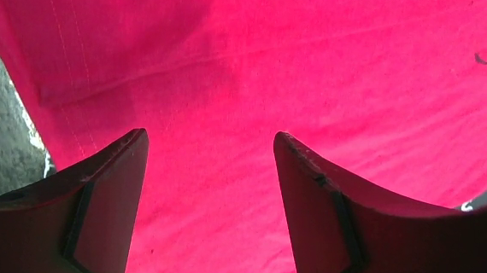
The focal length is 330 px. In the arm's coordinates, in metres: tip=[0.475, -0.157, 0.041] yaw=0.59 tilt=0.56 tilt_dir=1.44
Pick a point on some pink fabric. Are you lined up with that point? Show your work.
Pink fabric: pixel (214, 20)
Where the gripper would land: (192, 114)
Gap right in the picture ≈ 0.010 m
Gap up in the picture ≈ 0.049 m
Picture right, in the arm's axes = (cos(yaw), sin(yaw)) = (cos(0.59), sin(0.59)) = (0.831, 0.556)
Picture up, in the arm's axes = (-sin(yaw), cos(yaw)) = (-0.556, 0.831)
Move = gap right × picture right + gap up × picture up = 0.010 × (0.831, 0.556) + 0.049 × (-0.556, 0.831) = (-0.019, 0.046) m
Goal = tip + move = (0.475, -0.157) + (-0.019, 0.046) = (0.456, -0.111) m
Length of the move = √((-0.019)² + 0.046²) = 0.050 m
Lined up (within 0.02 m)? 0.050 ≥ 0.02, so no
